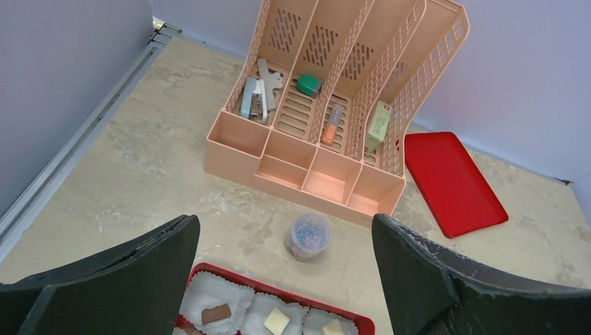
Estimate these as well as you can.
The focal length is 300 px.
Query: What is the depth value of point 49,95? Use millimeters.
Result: 427 millimeters
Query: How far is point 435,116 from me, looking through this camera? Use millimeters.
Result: 743 millimeters
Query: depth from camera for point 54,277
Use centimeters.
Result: 7.3 centimeters
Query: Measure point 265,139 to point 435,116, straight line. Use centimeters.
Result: 47.5 centimeters
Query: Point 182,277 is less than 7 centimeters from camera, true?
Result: no
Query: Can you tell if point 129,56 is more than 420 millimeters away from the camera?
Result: yes
